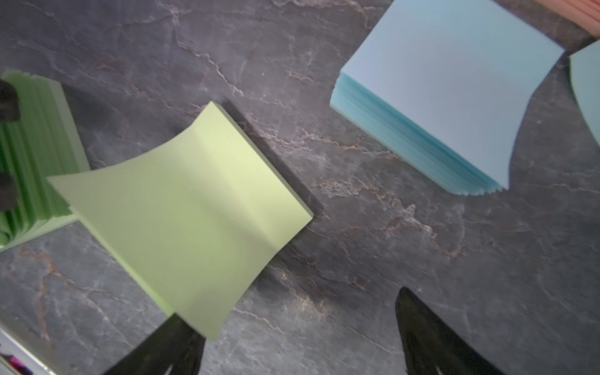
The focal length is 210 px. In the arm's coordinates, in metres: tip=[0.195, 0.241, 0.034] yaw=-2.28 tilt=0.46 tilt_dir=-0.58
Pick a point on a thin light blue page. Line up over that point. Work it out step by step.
Thin light blue page: pixel (451, 60)
Where the gripper would land: (305, 277)
Error right in the picture ≈ 0.071 m
Error up in the picture ≈ 0.107 m
Picture right, in the arm's axes = (cos(yaw), sin(yaw)) = (cos(-2.28), sin(-2.28)) = (-0.651, -0.759)
Picture up, in the arm's axes = (-sin(yaw), cos(yaw)) = (0.759, -0.651)
Move = error right × picture right + error up × picture up = 0.071 × (-0.651, -0.759) + 0.107 × (0.759, -0.651) = (0.035, -0.124) m
Target = tip + move = (0.195, 0.241) + (0.035, -0.124) = (0.230, 0.117) m
Length of the move = √(0.035² + (-0.124)²) = 0.129 m
Already lined up (within 0.02 m)? 0.129 ≥ 0.02, so no
